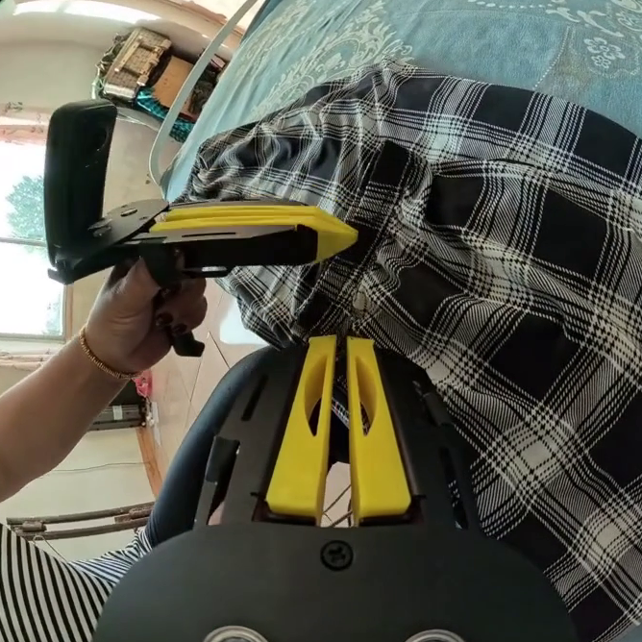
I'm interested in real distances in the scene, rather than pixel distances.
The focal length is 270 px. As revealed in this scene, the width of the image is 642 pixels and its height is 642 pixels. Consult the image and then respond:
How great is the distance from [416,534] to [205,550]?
4.4cm

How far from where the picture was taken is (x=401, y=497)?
0.057 metres

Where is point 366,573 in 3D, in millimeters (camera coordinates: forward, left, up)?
(36, -8, -47)

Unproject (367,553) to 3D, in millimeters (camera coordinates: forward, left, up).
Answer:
(40, -8, -45)

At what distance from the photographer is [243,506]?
5.4 centimetres

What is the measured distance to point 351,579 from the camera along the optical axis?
3.6 cm

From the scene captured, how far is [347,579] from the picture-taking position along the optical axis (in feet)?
0.117

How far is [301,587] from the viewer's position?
1.35 inches

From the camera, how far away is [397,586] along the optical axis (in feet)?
0.109

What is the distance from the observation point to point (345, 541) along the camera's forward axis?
4.3cm

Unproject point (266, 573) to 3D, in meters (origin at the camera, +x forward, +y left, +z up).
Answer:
(0.037, 0.011, -0.047)

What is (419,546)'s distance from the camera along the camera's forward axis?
0.040m

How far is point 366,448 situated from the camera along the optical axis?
0.231ft
